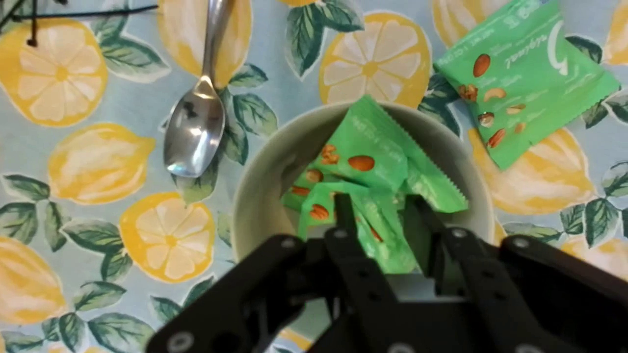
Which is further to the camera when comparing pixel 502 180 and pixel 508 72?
pixel 502 180

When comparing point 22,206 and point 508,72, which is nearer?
point 508,72

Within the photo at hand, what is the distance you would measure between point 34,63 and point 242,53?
14.5 cm

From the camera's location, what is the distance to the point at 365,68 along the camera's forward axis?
248 millimetres

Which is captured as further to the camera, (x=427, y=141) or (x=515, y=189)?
(x=515, y=189)

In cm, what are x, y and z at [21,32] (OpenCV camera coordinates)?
(-20.0, -9.9, 24.6)

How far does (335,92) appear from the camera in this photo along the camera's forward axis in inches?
9.86

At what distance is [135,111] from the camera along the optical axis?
254 mm

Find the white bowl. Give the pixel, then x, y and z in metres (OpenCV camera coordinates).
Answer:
(245, 211), at (-0.042, 0.020, 0.215)

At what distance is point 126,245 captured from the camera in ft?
0.893

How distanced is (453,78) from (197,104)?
0.167 m

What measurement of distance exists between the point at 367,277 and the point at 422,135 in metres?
0.125

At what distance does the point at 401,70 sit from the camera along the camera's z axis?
247mm

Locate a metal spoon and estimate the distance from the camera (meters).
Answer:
(196, 128), 0.239 meters

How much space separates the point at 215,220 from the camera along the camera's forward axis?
10.51 inches

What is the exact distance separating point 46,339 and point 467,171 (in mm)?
338

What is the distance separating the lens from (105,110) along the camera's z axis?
0.255 m

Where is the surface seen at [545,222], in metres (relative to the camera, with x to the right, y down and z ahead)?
(0.167, 0.033, 0.261)

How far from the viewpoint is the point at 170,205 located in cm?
26.6
